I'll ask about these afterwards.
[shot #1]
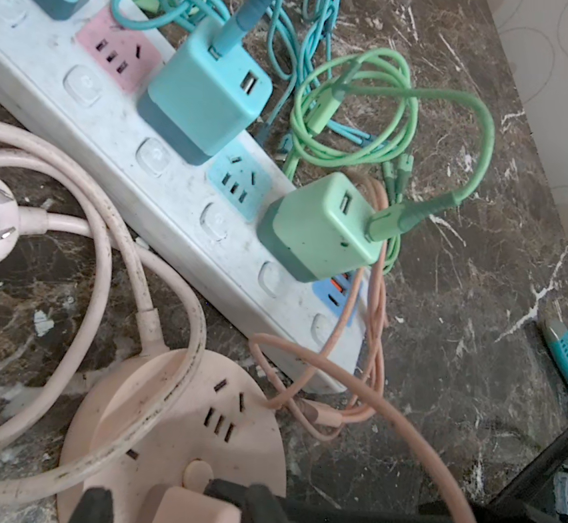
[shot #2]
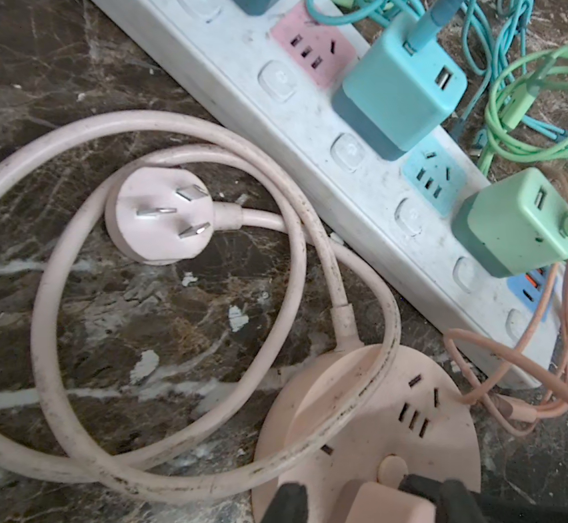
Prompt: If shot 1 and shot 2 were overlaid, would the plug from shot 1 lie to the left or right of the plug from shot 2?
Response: left

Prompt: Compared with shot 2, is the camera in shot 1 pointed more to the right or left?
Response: right

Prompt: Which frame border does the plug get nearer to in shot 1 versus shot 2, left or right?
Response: left

